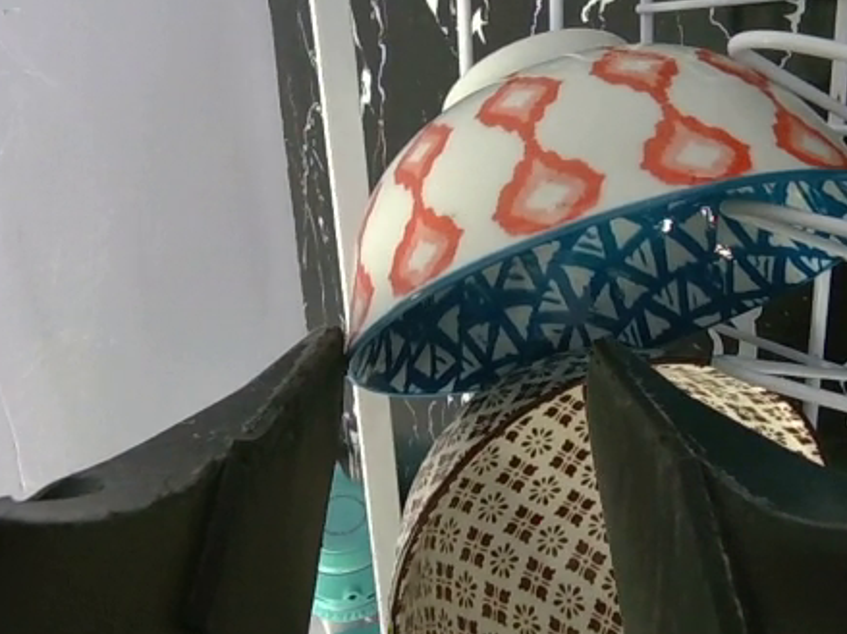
Query: What direction, left or right, puts the gripper in line with the beige patterned bowl seen at (506, 607)?
Result: To line up with the beige patterned bowl seen at (506, 607), the gripper must shift right.
